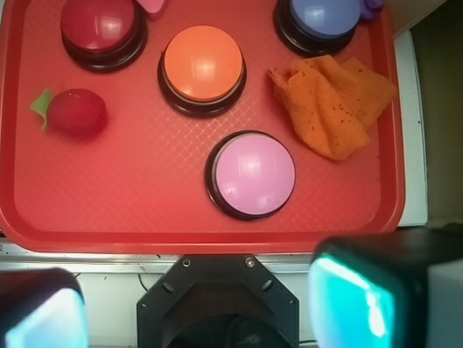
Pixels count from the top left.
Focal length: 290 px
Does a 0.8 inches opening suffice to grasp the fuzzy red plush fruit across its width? Nope
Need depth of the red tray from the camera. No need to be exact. ~11 inches
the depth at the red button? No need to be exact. ~10 inches
